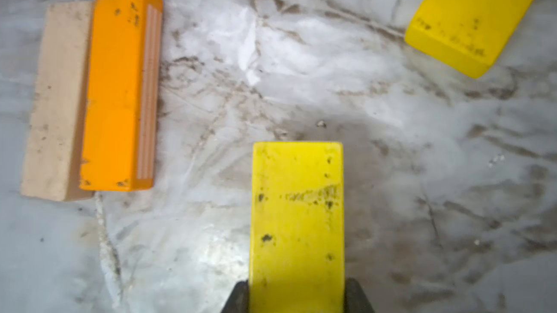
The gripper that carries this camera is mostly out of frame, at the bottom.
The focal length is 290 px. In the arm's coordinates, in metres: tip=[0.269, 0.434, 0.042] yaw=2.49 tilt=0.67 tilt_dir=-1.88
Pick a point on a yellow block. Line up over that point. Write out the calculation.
Yellow block: at (296, 197)
Spot straight below the gripper: (299, 297)
Offset right in the image ~ 0.001 m
Offset up in the image ~ 0.030 m
Image right, in the arm's axes = (cos(yaw), sin(yaw)) = (cos(2.49), sin(2.49)) = (-0.795, 0.606)
Image up, in the arm's axes = (-sin(yaw), cos(yaw)) = (-0.606, -0.795)
Move = offset right * image right + offset up * image up = 0.001 * (-0.795, 0.606) + 0.030 * (-0.606, -0.795) = (-0.019, -0.023) m
New position = tip + move = (0.269, 0.434) + (-0.019, -0.023) = (0.250, 0.411) m
Length of the move = sqrt((-0.019)**2 + (-0.023)**2) = 0.030 m
Lined up to begin with (within 0.02 m)? 0.030 >= 0.02, so no
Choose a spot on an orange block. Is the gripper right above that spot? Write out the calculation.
Orange block: at (115, 90)
Spot straight below the gripper: (299, 297)
Offset right in the image ~ -0.087 m
Offset up in the image ~ 0.072 m
Image right, in the arm's axes = (cos(yaw), sin(yaw)) = (cos(2.49), sin(2.49)) = (-0.795, 0.606)
Image up, in the arm's axes = (-sin(yaw), cos(yaw)) = (-0.606, -0.795)
Move = offset right * image right + offset up * image up = -0.087 * (-0.795, 0.606) + 0.072 * (-0.606, -0.795) = (0.026, -0.110) m
New position = tip + move = (0.269, 0.434) + (0.026, -0.110) = (0.295, 0.324) m
Length of the move = sqrt(0.026**2 + (-0.110)**2) = 0.113 m
Lined up (within 0.02 m)? 0.113 >= 0.02, so no
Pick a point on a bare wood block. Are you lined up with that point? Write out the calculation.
Bare wood block: at (59, 100)
Spot straight below the gripper: (299, 297)
Offset right in the image ~ -0.120 m
Offset up in the image ~ 0.070 m
Image right, in the arm's axes = (cos(yaw), sin(yaw)) = (cos(2.49), sin(2.49)) = (-0.795, 0.606)
Image up, in the arm's axes = (-sin(yaw), cos(yaw)) = (-0.606, -0.795)
Move = offset right * image right + offset up * image up = -0.120 * (-0.795, 0.606) + 0.070 * (-0.606, -0.795) = (0.053, -0.128) m
New position = tip + move = (0.269, 0.434) + (0.053, -0.128) = (0.322, 0.306) m
Length of the move = sqrt(0.053**2 + (-0.128)**2) = 0.139 m
Lined up (within 0.02 m)? 0.139 >= 0.02, so no
